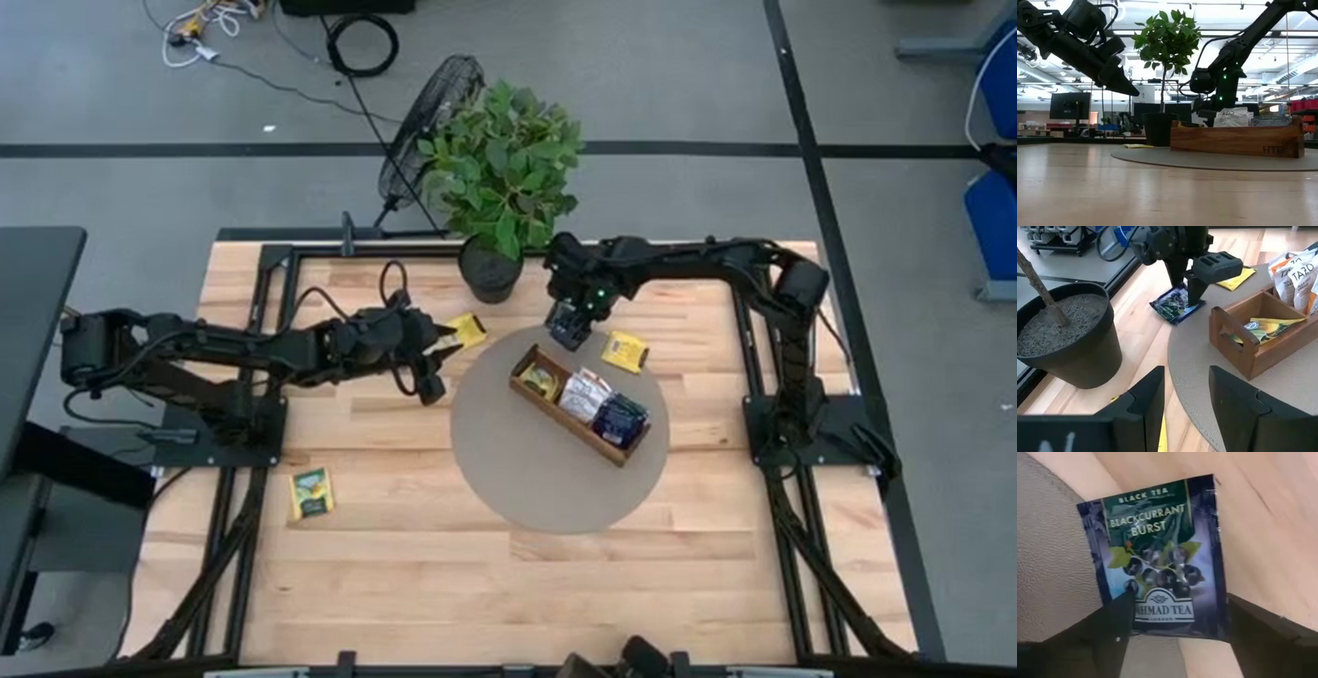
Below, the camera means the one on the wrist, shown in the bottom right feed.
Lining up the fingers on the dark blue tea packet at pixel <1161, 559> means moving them one centimetre to the left and three centimetres up.
